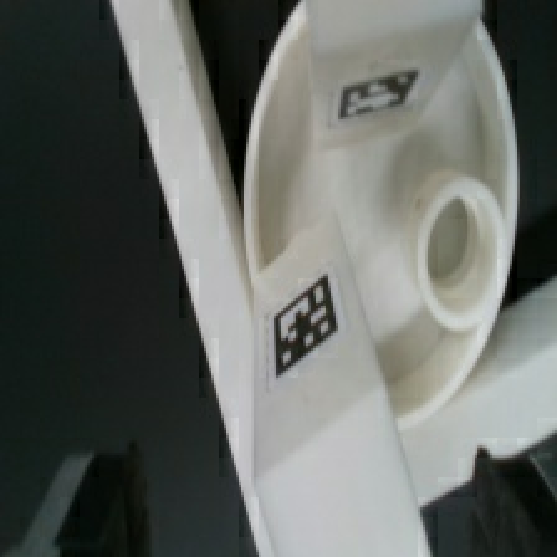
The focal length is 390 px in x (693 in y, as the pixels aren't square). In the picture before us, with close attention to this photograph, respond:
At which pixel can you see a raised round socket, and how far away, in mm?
[456,254], 170 mm

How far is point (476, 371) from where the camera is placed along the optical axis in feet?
0.534

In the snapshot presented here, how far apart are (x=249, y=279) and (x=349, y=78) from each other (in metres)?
0.075

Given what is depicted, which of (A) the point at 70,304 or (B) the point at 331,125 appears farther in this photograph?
(A) the point at 70,304

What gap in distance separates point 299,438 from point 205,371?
0.103 m

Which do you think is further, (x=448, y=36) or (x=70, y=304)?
(x=70, y=304)

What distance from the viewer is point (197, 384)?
193 millimetres

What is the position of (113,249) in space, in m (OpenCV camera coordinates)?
(-0.080, -0.006, 0.185)

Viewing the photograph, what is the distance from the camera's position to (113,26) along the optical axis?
171mm

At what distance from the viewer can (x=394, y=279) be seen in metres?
0.174

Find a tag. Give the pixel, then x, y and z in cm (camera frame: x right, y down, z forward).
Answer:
[374,100], at (2.7, -2.9, 11.6)

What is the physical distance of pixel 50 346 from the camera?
7.62 inches

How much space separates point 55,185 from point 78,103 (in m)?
0.025

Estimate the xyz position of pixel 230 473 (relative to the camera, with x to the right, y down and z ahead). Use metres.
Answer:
(-0.027, 0.057, 0.199)

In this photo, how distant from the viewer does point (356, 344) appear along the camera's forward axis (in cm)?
10.5

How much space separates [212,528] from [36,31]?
0.156 meters

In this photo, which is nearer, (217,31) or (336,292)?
(336,292)

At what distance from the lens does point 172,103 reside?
5.78 inches

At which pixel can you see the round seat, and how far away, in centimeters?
(374, 187), 16.9 centimeters

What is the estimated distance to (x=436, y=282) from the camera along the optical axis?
6.79 inches
